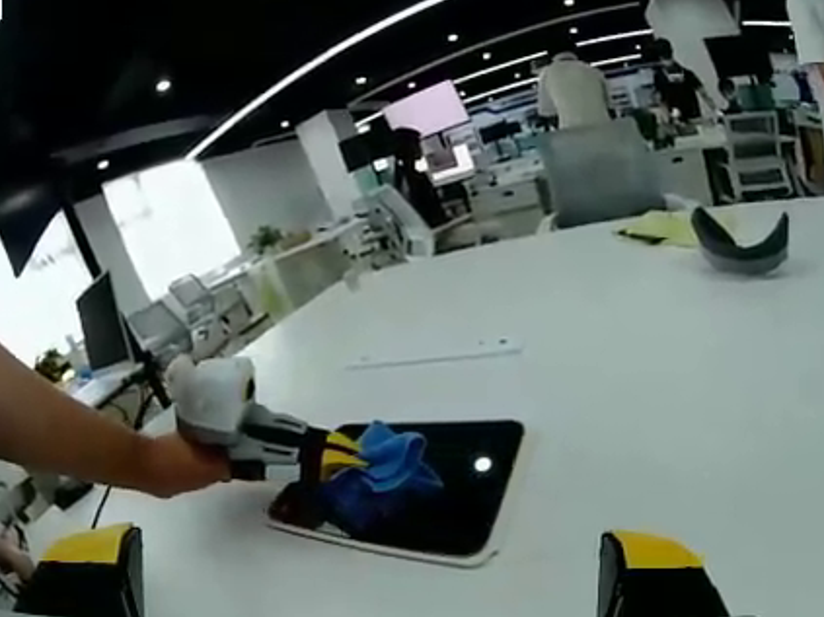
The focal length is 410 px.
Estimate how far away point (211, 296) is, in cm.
411.8
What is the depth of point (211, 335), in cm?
362.5
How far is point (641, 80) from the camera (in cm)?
408.5
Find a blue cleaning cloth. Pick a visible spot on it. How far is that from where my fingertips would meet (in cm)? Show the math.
Where the fingertips would meet: pixel (391, 517), depth ~ 12.8 cm
Blue cleaning cloth: pixel (363, 497), depth ~ 34.5 cm
Ahead = object depth - fingertip depth = 34.5 - 12.8 = 21.7 cm
Right of the fingertips ~ -0.6 cm
Down from the fingertips ~ 7.4 cm
Distance = sqrt(ahead**2 + right**2 + down**2) = sqrt(21.7**2 + (-0.6)**2 + 7.4**2) = 22.9 cm
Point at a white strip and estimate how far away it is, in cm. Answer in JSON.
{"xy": [351, 41], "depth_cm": 319.4}
